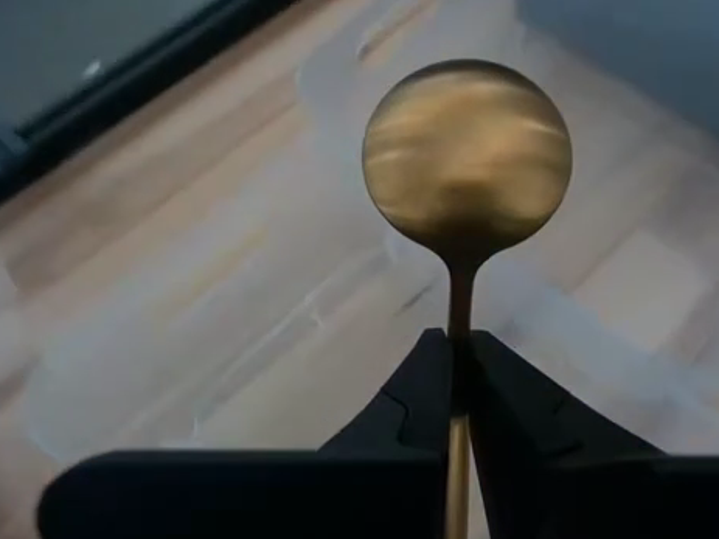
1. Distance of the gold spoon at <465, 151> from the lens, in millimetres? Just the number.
93
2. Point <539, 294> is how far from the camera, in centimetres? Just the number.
22.2
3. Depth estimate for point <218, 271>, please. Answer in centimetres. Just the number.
25.5
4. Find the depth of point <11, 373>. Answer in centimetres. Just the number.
25.2
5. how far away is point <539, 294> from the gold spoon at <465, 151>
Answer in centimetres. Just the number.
14.7
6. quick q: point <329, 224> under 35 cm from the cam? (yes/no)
Yes
